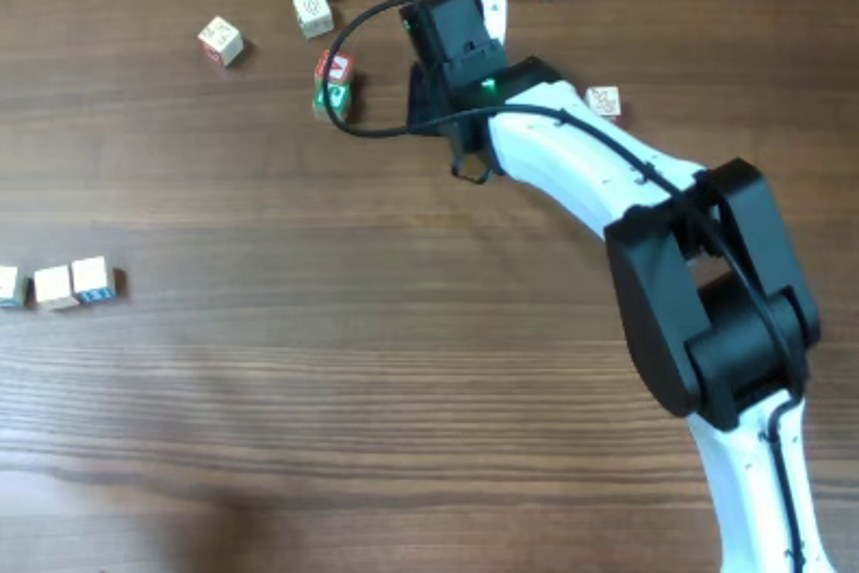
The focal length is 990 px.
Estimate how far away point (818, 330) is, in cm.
56.7
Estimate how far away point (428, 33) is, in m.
0.774
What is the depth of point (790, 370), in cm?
57.2
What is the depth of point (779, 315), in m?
0.559
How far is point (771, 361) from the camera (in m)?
0.565
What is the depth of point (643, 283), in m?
0.537
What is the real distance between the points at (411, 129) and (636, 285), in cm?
39.5
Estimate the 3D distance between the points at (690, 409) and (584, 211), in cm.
14.6
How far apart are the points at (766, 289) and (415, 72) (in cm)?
42.5
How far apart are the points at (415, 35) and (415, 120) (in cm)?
12.1
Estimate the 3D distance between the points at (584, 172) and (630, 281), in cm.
9.0
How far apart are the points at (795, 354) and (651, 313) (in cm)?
9.5
